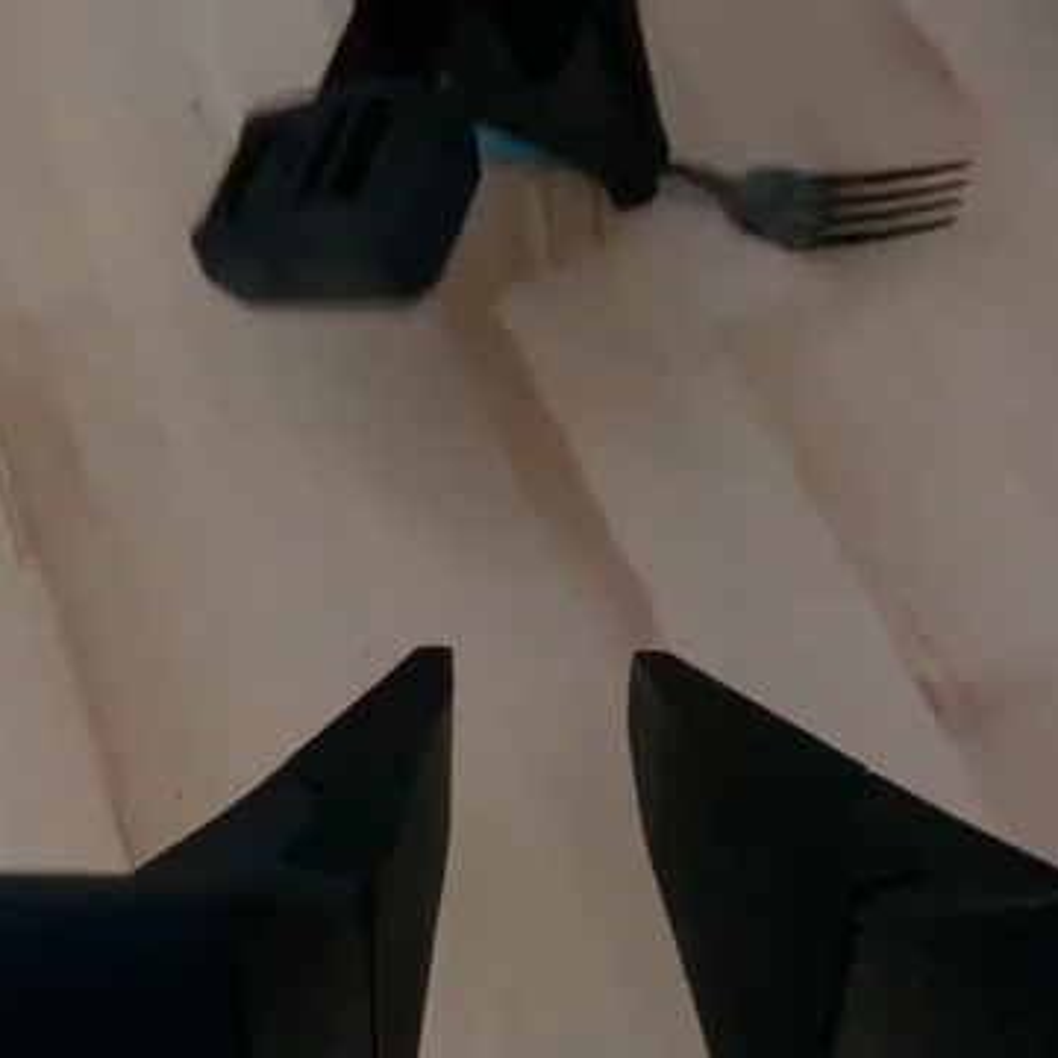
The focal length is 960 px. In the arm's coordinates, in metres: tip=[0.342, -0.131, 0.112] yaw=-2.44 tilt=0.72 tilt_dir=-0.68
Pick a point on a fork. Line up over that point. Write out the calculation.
Fork: pixel (800, 207)
Going straight down, the gripper lands at: (599, 799)
Offset right in the picture ≈ 0.060 m
Offset up in the picture ≈ 0.148 m
Picture right, in the arm's axes = (cos(yaw), sin(yaw)) = (cos(-2.44), sin(-2.44)) = (-0.764, -0.645)
Picture up, in the arm's axes = (-sin(yaw), cos(yaw)) = (0.645, -0.764)
Move = offset right · picture right + offset up · picture up = 0.060 · (-0.764, -0.645) + 0.148 · (0.645, -0.764) = (0.050, -0.152) m
Goal = tip + move = (0.342, -0.131) + (0.050, -0.152) = (0.392, -0.283) m
Length of the move = √(0.050² + (-0.152)²) = 0.160 m
Lined up before the move (within 0.02 m)? 0.160 ≥ 0.02, so no
